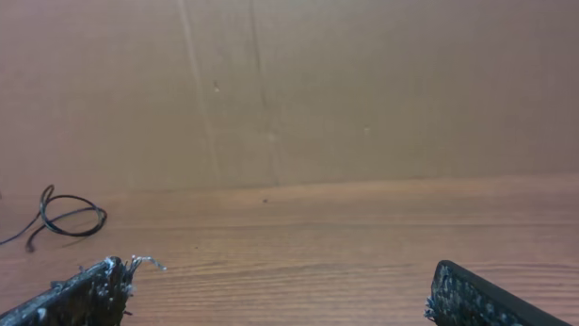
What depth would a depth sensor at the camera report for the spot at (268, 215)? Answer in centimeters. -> Around 56.2cm.
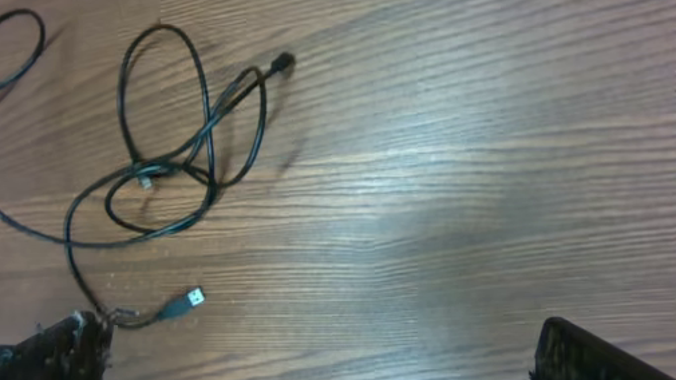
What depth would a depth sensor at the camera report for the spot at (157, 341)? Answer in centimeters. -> Around 41.2cm.
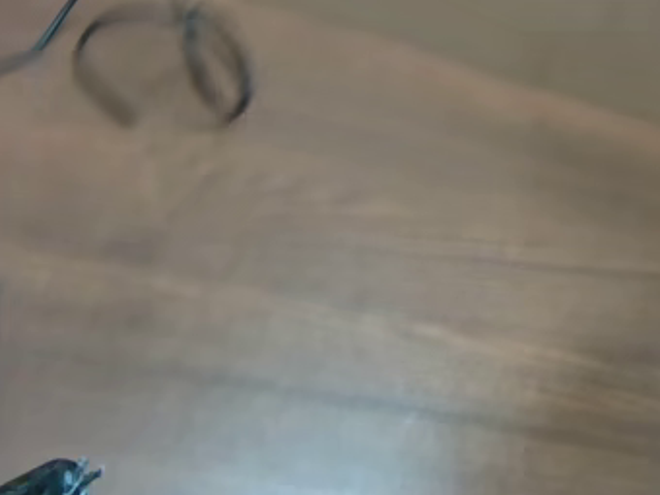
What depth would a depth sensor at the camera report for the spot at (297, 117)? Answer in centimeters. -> Around 61.4cm.
